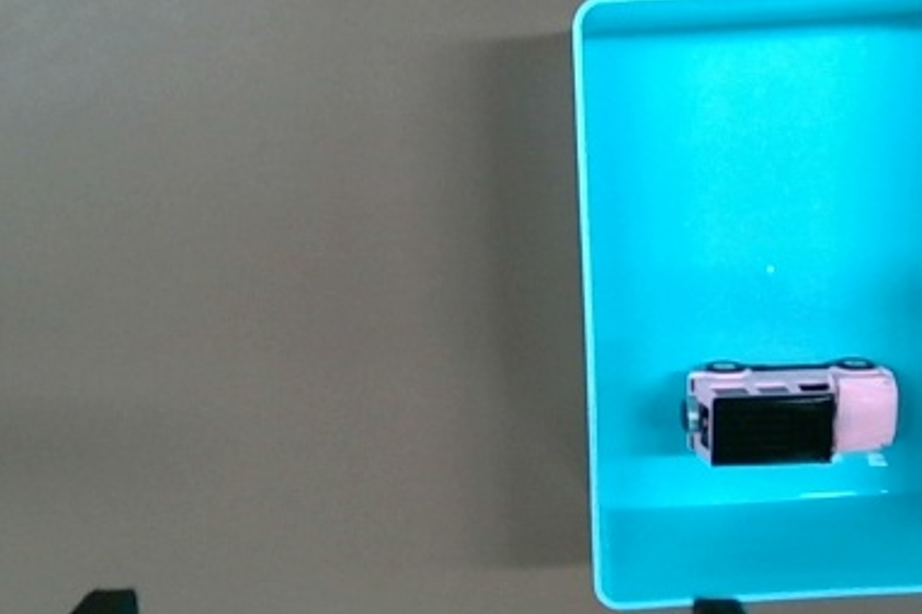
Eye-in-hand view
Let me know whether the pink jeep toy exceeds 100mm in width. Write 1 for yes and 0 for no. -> 0
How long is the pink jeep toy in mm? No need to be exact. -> Roughly 124mm
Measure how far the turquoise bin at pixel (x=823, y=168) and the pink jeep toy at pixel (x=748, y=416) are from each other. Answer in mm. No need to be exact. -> Roughly 155mm
